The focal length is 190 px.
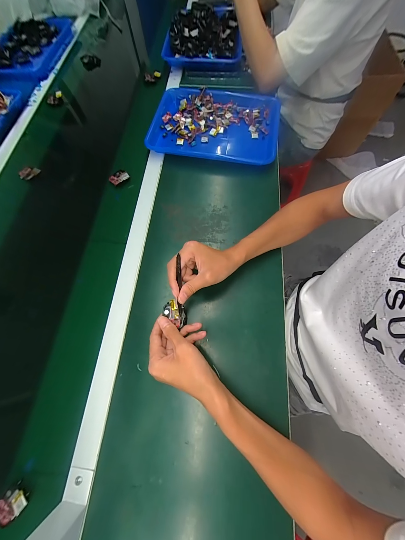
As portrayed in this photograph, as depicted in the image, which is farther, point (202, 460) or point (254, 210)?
point (254, 210)

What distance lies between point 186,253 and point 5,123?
737 mm

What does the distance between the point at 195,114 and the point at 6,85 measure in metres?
0.635

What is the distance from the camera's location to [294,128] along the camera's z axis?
0.748 m

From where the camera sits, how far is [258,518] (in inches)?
10.63

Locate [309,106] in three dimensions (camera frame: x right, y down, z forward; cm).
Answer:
(38.0, -57.8, 68.8)

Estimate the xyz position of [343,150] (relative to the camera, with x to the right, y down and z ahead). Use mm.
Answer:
(947, -799, 1301)

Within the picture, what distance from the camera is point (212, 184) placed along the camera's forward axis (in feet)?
1.592

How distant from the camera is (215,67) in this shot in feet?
2.037

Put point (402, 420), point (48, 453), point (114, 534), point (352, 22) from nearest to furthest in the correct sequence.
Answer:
point (402, 420), point (114, 534), point (48, 453), point (352, 22)

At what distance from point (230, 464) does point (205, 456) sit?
0.039 m

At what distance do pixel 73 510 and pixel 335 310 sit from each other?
1.655 ft

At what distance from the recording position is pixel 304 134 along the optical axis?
2.452 ft

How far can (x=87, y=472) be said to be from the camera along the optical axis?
30.1cm

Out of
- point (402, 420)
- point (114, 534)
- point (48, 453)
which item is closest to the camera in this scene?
point (402, 420)

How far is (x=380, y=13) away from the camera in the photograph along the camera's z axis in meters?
0.478

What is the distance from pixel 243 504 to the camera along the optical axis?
0.279m

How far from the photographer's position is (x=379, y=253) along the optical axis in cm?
26.7

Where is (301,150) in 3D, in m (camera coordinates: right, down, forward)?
(0.400, -0.483, 0.782)

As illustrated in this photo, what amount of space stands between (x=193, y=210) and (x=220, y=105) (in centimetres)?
35.8

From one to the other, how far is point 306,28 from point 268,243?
560 mm

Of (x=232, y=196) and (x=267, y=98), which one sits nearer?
(x=232, y=196)

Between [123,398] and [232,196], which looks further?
[232,196]
